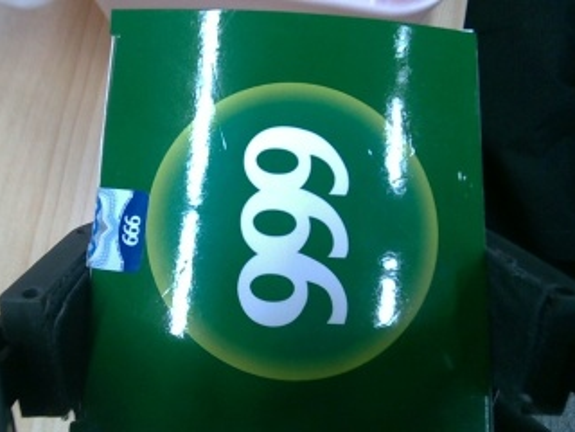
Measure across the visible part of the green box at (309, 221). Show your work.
Real size ≈ 7.5 cm
Edges: (97, 220), (481, 222)
Size in pixels = √((481 - 97)² + (222 - 220)²) = 384 px
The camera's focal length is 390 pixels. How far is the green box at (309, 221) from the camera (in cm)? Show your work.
Distance from the camera = focal length × real size / size in pixels = 390 × 7.5 / 384 = 7.6 cm
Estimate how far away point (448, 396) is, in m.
0.07
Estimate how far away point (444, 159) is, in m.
0.08
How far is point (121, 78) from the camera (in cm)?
7.7
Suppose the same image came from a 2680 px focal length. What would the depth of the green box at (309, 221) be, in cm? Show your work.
Distance from the camera = focal length × real size / size in pixels = 2680 × 7.5 / 384 = 52.3 cm
